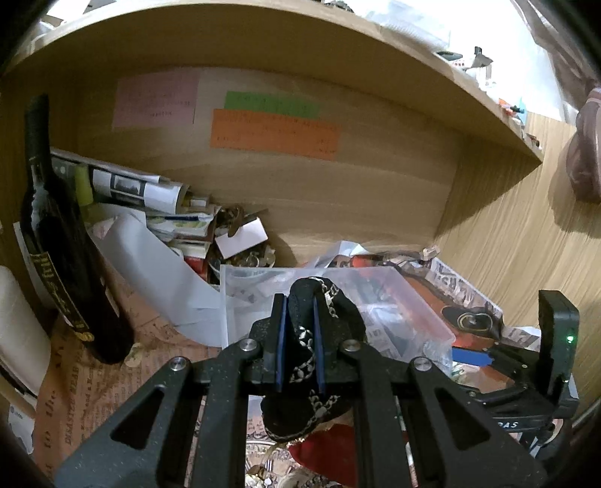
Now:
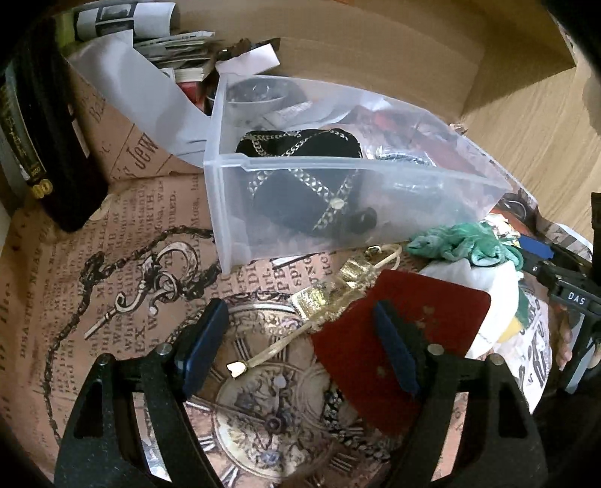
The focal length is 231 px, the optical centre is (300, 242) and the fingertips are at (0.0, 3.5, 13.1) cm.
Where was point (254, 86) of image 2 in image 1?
[246, 260]
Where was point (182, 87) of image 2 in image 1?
[189, 261]
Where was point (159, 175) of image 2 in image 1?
[179, 345]
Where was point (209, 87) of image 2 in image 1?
[210, 256]
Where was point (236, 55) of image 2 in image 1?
[231, 233]
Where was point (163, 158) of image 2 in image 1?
[183, 338]
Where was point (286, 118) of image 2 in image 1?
[274, 288]
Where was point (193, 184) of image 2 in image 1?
[204, 353]
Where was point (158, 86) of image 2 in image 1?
[170, 264]
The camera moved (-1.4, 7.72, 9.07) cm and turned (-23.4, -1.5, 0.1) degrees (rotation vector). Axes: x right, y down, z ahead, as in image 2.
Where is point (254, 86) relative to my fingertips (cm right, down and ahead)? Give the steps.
In image 1: (246, 260)
Lens distortion: too large to triangulate
Depth ≈ 18.3 cm
Right of the camera ≈ -4.5 cm
Down from the camera ≈ -15.0 cm
Offset = (right, down, depth) − fingertips = (-4.5, -15.0, 18.3) − (0.0, 3.5, 13.1) = (-4.5, -18.5, 5.2) cm
Between the fingers? no
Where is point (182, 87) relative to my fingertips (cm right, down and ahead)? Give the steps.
In image 1: (189, 261)
Lens distortion: too large to triangulate
Depth ≈ 18.3 cm
Right of the camera ≈ -12.7 cm
Down from the camera ≈ -16.7 cm
Offset = (right, down, depth) − fingertips = (-12.7, -16.7, 18.3) − (0.0, 3.5, 13.1) = (-12.7, -20.2, 5.2) cm
Between the fingers? no
